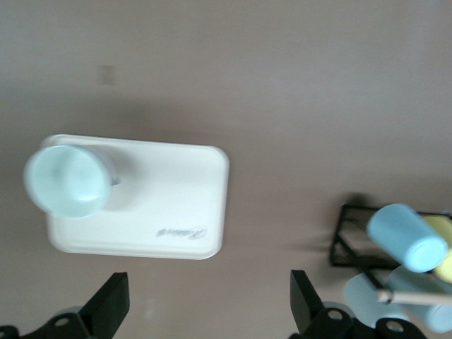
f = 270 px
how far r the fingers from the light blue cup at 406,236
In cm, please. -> 33.0 cm
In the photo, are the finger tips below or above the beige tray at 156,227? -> Below
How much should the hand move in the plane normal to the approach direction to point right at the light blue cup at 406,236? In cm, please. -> 25.4 cm right and 4.4 cm down
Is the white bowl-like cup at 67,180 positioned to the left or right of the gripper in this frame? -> Left
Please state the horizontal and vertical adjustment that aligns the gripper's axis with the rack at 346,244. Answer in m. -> 0.223 m right and 0.095 m down
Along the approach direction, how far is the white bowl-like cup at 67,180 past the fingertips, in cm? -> 29.7 cm
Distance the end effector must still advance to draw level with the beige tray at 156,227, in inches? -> 13.5 in
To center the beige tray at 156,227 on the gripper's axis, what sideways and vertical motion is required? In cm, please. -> 12.5 cm left and 7.0 cm down
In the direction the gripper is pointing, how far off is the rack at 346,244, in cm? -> 32.0 cm
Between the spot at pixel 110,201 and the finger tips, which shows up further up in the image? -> The spot at pixel 110,201
